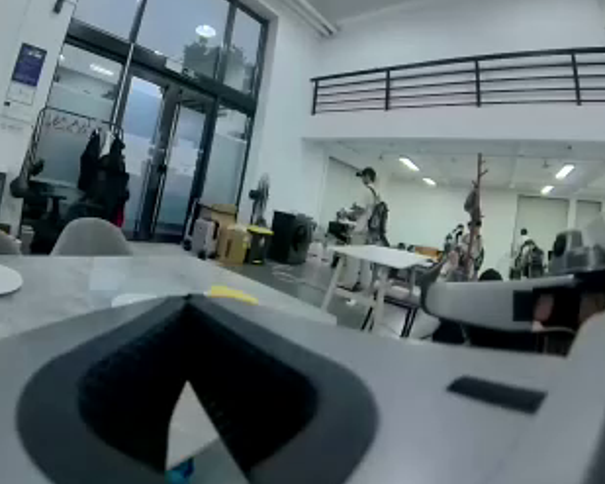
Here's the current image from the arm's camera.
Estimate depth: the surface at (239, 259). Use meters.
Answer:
4.29 metres.
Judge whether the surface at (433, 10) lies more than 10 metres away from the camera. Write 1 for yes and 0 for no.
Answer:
0
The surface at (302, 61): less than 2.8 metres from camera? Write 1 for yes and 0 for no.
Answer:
0
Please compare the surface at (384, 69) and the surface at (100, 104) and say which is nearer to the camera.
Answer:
The surface at (100, 104).
